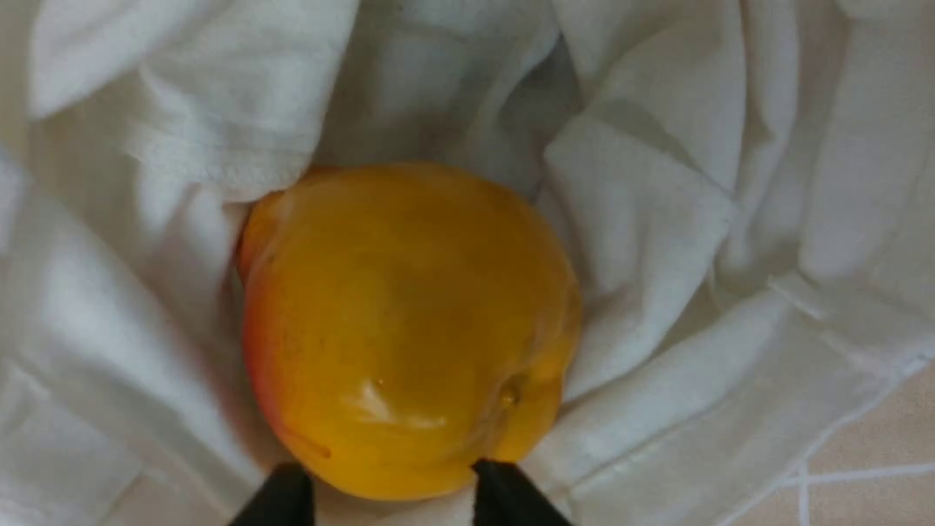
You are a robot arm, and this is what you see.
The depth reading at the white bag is 6.3 inches.
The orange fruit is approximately 3.0 inches in width.
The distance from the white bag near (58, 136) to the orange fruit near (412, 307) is 3.1 inches.
